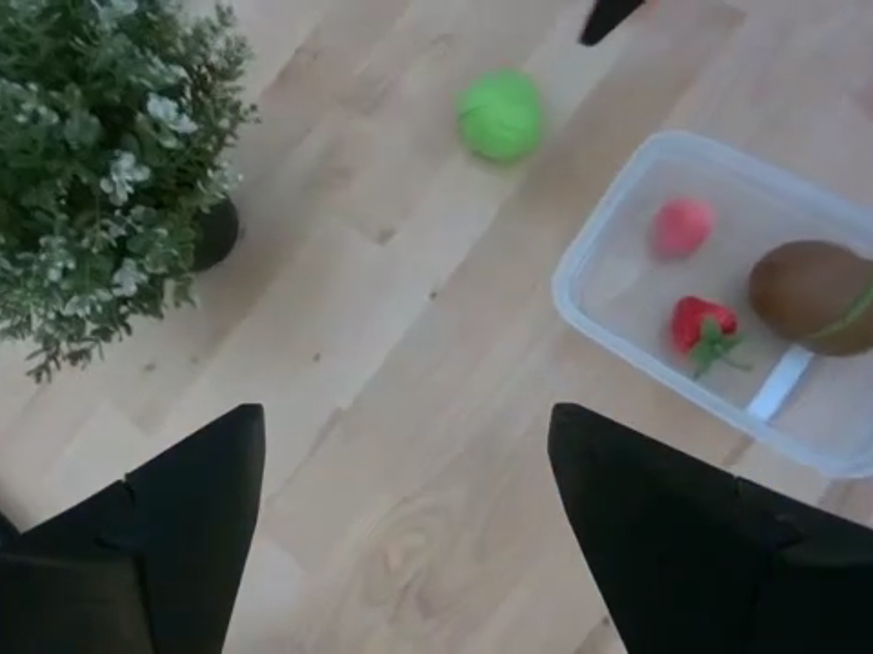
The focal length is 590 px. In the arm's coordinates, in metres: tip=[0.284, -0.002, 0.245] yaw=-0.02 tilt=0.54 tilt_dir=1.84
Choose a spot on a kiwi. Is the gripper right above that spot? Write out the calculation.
Kiwi: pixel (815, 298)
Where the gripper would land: (445, 433)
Offset right in the image ≈ 0.186 m
Offset up in the image ≈ 0.066 m
Image right, in the arm's axes = (cos(yaw), sin(yaw)) = (cos(-0.02), sin(-0.02)) = (1.000, -0.020)
Image up, in the arm's axes = (-sin(yaw), cos(yaw)) = (0.020, 1.000)
Move = offset right · image right + offset up · image up = 0.186 · (1.000, -0.020) + 0.066 · (0.020, 1.000) = (0.187, 0.062) m
Goal = tip + move = (0.284, -0.002) + (0.187, 0.062) = (0.471, 0.060) m
Distance to move = √(0.187² + 0.062²) = 0.197 m
Lined up (within 0.02 m)? 0.197 ≥ 0.02, so no
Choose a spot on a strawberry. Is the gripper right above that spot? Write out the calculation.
Strawberry: pixel (704, 327)
Where the gripper would land: (445, 433)
Offset right in the image ≈ 0.139 m
Offset up in the image ≈ 0.056 m
Image right, in the arm's axes = (cos(yaw), sin(yaw)) = (cos(-0.02), sin(-0.02)) = (1.000, -0.020)
Image up, in the arm's axes = (-sin(yaw), cos(yaw)) = (0.020, 1.000)
Move = offset right · image right + offset up · image up = 0.139 · (1.000, -0.020) + 0.056 · (0.020, 1.000) = (0.140, 0.053) m
Goal = tip + move = (0.284, -0.002) + (0.140, 0.053) = (0.424, 0.051) m
Distance to move = √(0.140² + 0.053²) = 0.150 m
Lined up (within 0.02 m)? 0.150 ≥ 0.02, so no
